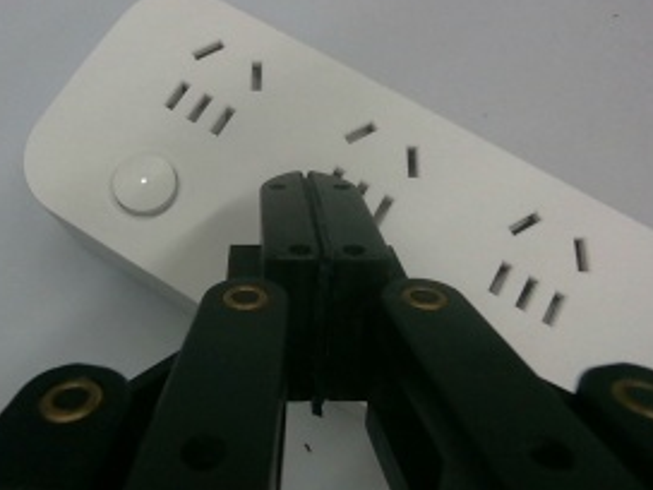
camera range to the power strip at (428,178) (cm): 12.3
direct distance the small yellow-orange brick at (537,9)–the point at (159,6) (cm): not visible
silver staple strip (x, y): not in view
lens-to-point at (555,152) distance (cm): 16.3
